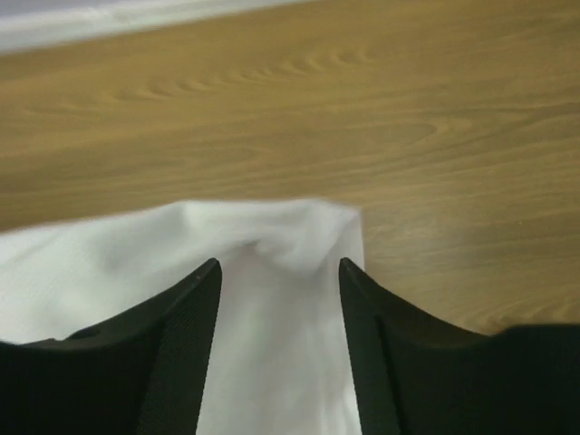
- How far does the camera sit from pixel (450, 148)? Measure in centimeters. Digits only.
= 29.7
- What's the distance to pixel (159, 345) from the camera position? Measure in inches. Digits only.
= 3.2
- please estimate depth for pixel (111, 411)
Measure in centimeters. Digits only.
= 6.4
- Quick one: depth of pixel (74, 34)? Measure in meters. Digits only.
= 0.355
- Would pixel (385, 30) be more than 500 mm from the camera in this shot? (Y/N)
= N
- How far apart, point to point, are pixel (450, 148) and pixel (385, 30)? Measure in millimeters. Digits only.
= 120
